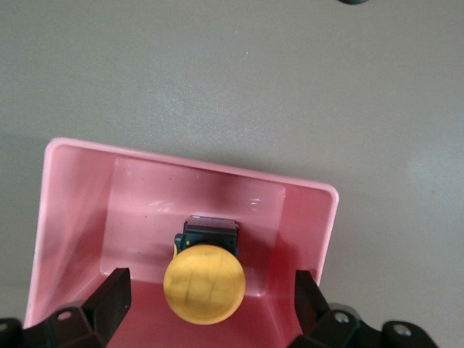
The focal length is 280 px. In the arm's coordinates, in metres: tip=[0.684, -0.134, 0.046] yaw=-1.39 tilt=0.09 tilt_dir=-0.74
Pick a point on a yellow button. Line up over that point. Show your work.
Yellow button: at (204, 283)
Going straight down, the gripper lands at: (215, 277)
Error right in the picture ≈ -0.006 m
Error up in the picture ≈ 0.012 m, ignoring height (the point only appears below the landing spot because of the viewpoint)
Picture right, in the arm's axes = (cos(yaw), sin(yaw)) = (cos(-1.39), sin(-1.39)) = (0.180, -0.984)
Picture up, in the arm's axes = (-sin(yaw), cos(yaw)) = (0.984, 0.180)
Move = error right * picture right + error up * picture up = -0.006 * (0.180, -0.984) + 0.012 * (0.984, 0.180) = (0.011, 0.008) m
Target = tip + move = (0.684, -0.134) + (0.011, 0.008) = (0.695, -0.126) m
Distance to move = sqrt(0.011^2 + 0.008^2) = 0.014 m
Lined up before the move (within 0.02 m)? 0.014 < 0.02, so yes
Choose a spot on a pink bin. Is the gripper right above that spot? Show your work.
Pink bin: at (72, 188)
Going straight down, the gripper lands at: (215, 277)
Error right in the picture ≈ -0.076 m
Error up in the picture ≈ 0.055 m
Picture right, in the arm's axes = (cos(yaw), sin(yaw)) = (cos(-1.39), sin(-1.39)) = (0.180, -0.984)
Picture up, in the arm's axes = (-sin(yaw), cos(yaw)) = (0.984, 0.180)
Move = error right * picture right + error up * picture up = -0.076 * (0.180, -0.984) + 0.055 * (0.984, 0.180) = (0.040, 0.085) m
Target = tip + move = (0.684, -0.134) + (0.040, 0.085) = (0.724, -0.049) m
Distance to move = sqrt(0.040^2 + 0.085^2) = 0.094 m
Lined up (within 0.02 m)? 0.094 >= 0.02, so no
